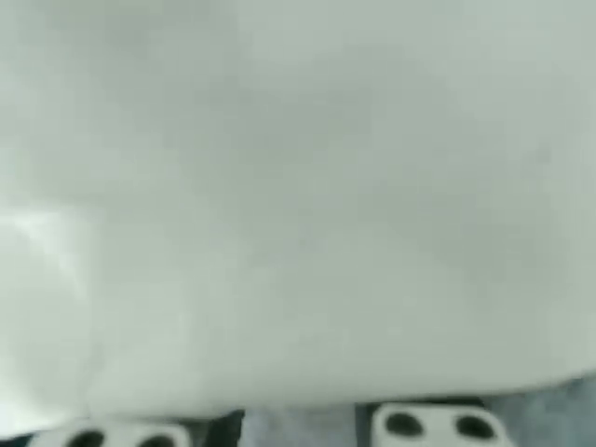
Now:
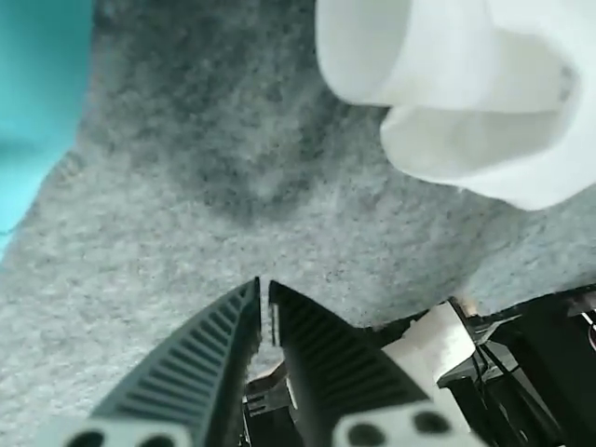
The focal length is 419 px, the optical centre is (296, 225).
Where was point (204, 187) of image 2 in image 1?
out of view
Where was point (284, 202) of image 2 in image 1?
out of view
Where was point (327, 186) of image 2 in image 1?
out of view
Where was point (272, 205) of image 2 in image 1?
out of view
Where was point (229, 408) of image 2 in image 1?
on the gripper
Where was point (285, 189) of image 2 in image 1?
out of view
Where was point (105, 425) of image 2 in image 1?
on the gripper
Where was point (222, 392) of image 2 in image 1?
on the gripper
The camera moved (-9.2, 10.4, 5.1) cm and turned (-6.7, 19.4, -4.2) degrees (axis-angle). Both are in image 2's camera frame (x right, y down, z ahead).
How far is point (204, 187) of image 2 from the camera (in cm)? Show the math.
Same point in image 1: out of view, so can't triangulate
Depth ≈ 11.8 cm
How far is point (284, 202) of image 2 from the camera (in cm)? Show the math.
Same point in image 1: out of view, so can't triangulate
Depth ≈ 13.1 cm
